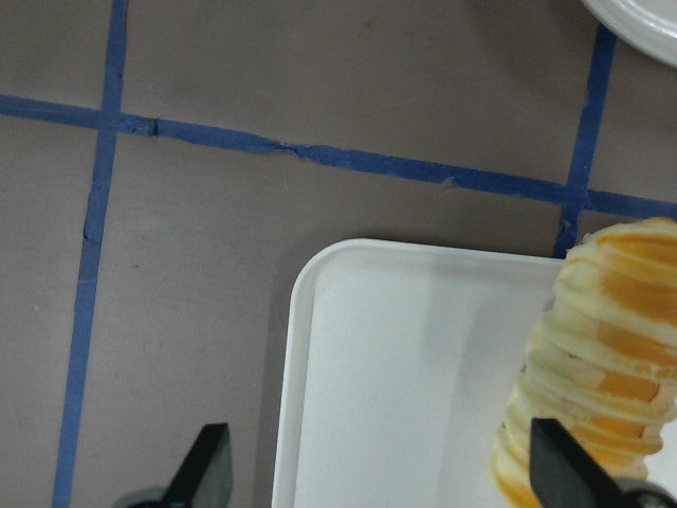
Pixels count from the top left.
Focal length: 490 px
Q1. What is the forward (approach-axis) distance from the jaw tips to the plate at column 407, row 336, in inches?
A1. Around 3.6 in.

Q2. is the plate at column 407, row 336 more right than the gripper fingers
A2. Yes.

